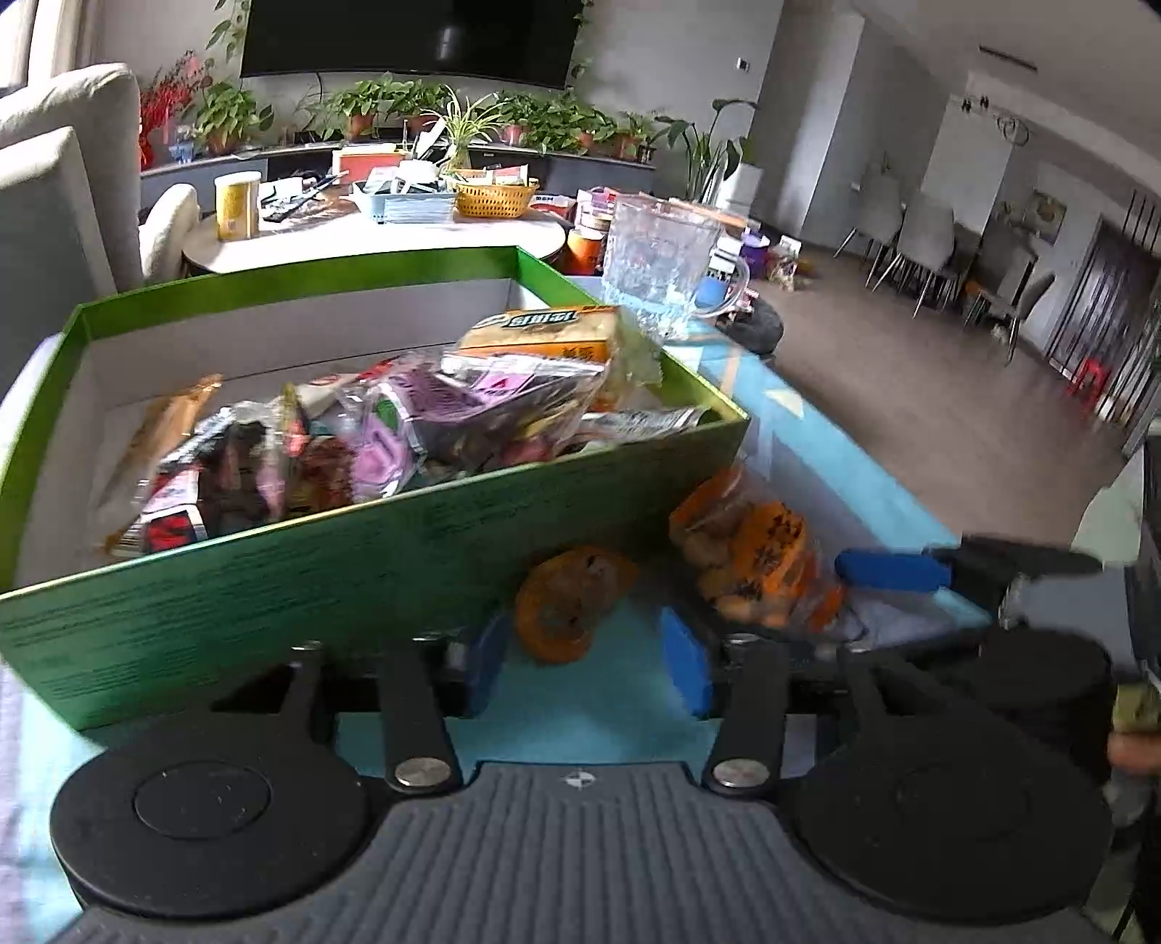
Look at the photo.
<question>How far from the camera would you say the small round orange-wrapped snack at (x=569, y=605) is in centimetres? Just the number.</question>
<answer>18.3</answer>
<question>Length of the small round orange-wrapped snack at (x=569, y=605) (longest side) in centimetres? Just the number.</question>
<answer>4.6</answer>
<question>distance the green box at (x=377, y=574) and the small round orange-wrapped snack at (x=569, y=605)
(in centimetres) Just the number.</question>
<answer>6.8</answer>
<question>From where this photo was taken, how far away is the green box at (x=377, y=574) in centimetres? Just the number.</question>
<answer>14.6</answer>
